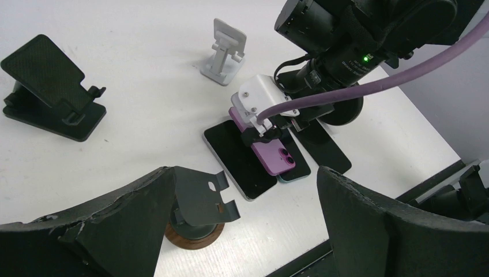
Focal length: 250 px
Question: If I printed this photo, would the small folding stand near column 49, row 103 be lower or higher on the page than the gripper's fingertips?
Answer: Higher.

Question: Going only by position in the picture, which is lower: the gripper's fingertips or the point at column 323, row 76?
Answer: The gripper's fingertips.

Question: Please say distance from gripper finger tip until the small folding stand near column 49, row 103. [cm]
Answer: 29.8 centimeters.

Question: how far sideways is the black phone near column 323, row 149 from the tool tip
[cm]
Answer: 15.5 centimeters to the right.

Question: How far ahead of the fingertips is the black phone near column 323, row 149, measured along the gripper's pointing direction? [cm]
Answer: 23.5 centimeters.

